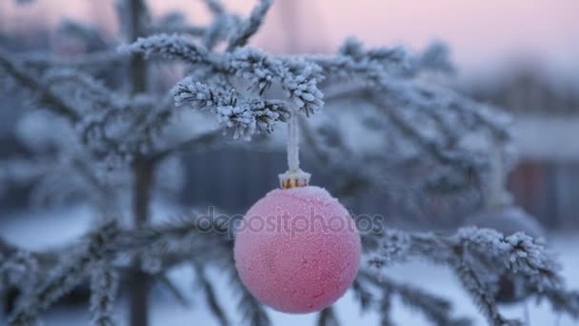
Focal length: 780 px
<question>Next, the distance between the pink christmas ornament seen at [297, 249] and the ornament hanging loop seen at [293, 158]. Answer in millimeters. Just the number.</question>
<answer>46</answer>
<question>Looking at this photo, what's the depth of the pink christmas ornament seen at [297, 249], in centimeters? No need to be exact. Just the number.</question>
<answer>36</answer>
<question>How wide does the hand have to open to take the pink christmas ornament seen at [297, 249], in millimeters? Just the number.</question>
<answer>58</answer>
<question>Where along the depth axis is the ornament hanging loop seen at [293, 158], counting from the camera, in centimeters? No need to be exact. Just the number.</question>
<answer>38</answer>
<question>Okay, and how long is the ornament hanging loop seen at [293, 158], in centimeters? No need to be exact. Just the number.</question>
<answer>4</answer>
